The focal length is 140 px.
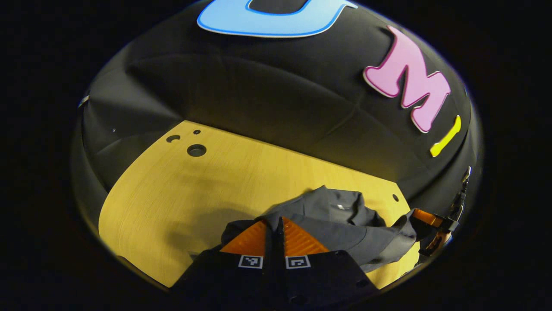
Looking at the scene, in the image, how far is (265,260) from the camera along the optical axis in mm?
63

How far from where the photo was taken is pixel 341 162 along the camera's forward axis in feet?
1.498

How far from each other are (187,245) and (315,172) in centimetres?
39.4

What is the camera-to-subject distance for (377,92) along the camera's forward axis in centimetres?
19.8

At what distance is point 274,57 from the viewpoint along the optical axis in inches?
7.40

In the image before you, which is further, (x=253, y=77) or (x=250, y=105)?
(x=250, y=105)

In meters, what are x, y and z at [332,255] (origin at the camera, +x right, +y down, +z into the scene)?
(0.037, 0.070, 0.062)

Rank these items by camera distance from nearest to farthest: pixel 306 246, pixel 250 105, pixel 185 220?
pixel 306 246
pixel 185 220
pixel 250 105

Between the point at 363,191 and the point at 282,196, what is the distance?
0.321 meters

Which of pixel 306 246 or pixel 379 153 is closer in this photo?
pixel 306 246

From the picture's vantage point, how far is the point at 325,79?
0.692 feet

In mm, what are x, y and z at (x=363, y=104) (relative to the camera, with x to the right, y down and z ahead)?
(192, -134, 234)

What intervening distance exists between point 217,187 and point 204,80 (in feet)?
0.928

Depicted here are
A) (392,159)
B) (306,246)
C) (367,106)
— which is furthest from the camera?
(392,159)

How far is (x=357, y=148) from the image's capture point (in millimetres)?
375

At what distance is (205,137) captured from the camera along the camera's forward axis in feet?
1.228

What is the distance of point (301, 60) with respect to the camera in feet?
0.607

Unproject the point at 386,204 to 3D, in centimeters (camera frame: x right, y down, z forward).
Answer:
(45.2, 21.2, 39.6)

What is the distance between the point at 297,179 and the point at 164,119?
18.47 inches

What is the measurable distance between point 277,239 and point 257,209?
0.177 meters

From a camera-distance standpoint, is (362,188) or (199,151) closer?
(199,151)

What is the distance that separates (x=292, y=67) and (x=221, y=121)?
0.270 m

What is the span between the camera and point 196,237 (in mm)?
176
